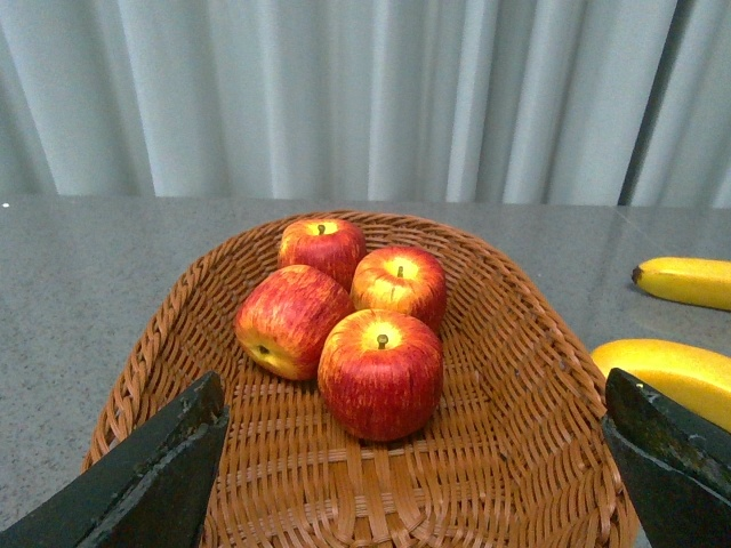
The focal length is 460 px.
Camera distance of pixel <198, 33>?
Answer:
22.2 inches
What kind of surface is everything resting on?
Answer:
A grey speckled tabletop
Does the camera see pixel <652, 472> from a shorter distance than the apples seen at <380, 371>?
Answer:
yes
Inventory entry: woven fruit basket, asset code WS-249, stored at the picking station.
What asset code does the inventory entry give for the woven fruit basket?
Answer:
WS-249
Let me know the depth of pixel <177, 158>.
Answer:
24.3 inches
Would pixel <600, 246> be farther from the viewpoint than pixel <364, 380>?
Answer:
yes
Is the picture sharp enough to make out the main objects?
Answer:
Yes, the main objects are clear and evenly lit.
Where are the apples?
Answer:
The apples are inside the wicker basket.
